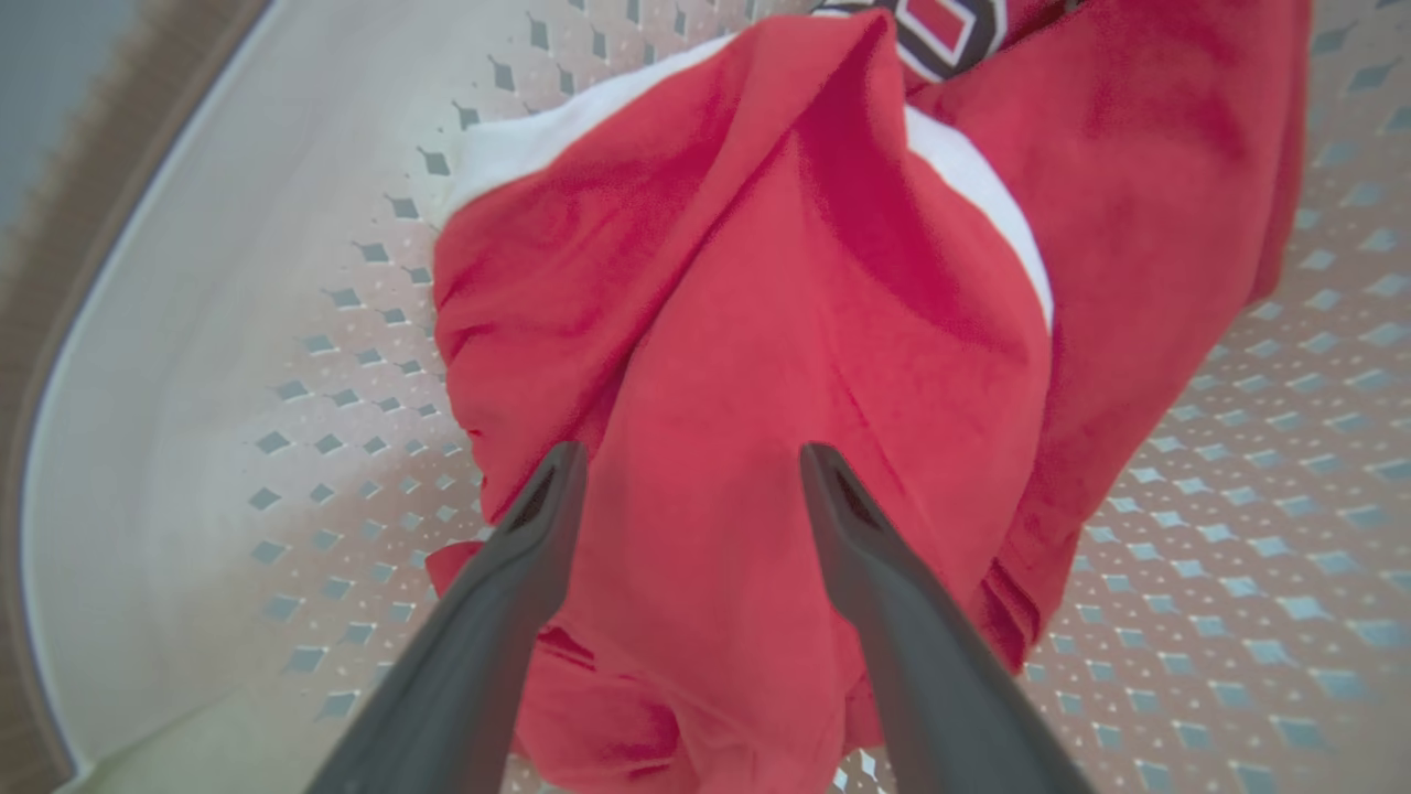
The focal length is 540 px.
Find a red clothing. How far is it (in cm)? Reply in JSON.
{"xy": [773, 330], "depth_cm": 12.0}
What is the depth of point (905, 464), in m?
0.126
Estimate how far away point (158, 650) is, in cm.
9.9
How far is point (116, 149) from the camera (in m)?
0.080
